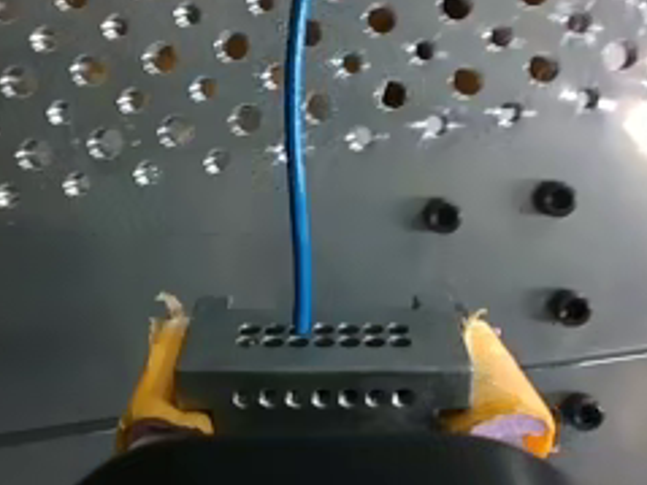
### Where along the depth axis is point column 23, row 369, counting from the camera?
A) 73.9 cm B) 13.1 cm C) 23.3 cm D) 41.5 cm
C)

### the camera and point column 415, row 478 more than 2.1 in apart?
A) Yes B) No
A)

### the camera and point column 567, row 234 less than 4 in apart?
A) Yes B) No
B)

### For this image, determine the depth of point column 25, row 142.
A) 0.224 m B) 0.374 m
A)

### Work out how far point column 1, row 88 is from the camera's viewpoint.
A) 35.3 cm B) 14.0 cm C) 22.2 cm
C)

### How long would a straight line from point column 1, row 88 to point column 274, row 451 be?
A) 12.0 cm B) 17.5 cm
B)

